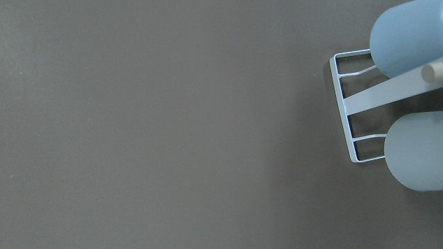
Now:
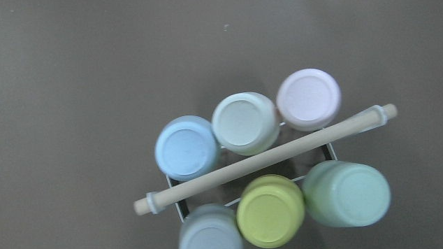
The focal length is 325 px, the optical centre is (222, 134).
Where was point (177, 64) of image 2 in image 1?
out of view
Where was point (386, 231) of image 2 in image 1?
out of view
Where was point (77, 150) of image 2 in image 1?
[210, 21]
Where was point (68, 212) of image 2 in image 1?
[192, 87]
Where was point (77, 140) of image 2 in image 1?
[211, 11]
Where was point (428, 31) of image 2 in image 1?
out of view
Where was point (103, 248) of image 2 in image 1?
[226, 135]
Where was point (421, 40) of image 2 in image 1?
out of view
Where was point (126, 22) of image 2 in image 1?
out of view
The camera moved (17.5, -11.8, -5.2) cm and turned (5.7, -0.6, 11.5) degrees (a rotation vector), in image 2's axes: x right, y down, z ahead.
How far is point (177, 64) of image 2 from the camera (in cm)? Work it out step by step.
In image 1: out of view, so can't triangulate
Depth ≈ 49.8 cm
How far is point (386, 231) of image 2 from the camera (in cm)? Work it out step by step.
In image 1: out of view, so can't triangulate
Depth ≈ 45.9 cm
